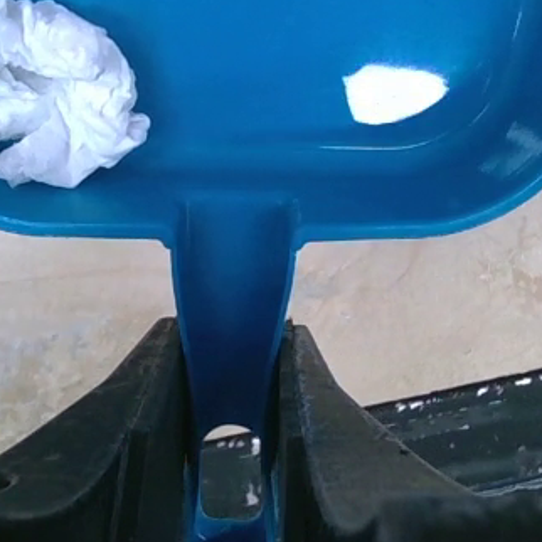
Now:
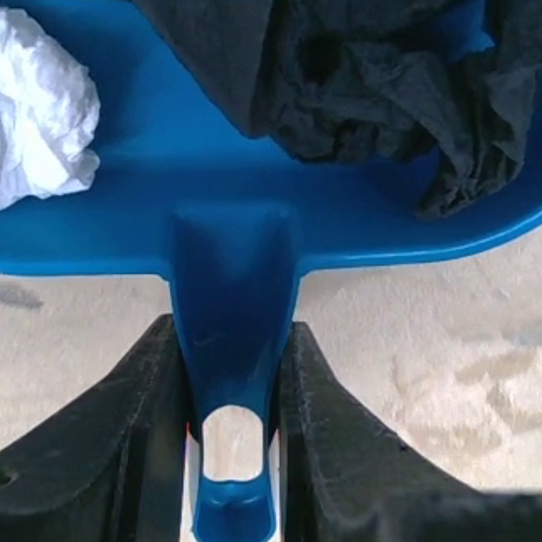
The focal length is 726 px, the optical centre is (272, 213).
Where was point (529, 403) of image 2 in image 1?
out of view
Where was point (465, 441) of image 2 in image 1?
[536, 289]
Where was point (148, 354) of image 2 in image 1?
on the gripper
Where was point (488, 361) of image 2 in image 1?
out of view
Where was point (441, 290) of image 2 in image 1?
out of view
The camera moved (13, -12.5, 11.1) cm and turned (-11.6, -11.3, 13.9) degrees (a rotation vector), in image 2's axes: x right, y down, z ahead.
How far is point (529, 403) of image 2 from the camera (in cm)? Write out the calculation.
Same point in image 1: out of view, so can't triangulate
Estimated depth ≈ 18.0 cm
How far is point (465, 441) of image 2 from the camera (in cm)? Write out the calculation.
Same point in image 1: (536, 289)
Lens distortion: small
Without the rotation = (536, 289) rotated by (11.6, 11.3, -13.9) degrees = (709, 51)
Parallax in y = 51 - 441 = -390 px
Pixels from centre = 51 - 213 = -162 px
Depth = (focal length * move down - pixels from centre * move ahead) / parallax = (726 * (-12.5) - (-162) * 11.1) / (-390) = (-9075 - (-1798.2)) / (-390) = -7276.8 / (-390) = 18.7 cm
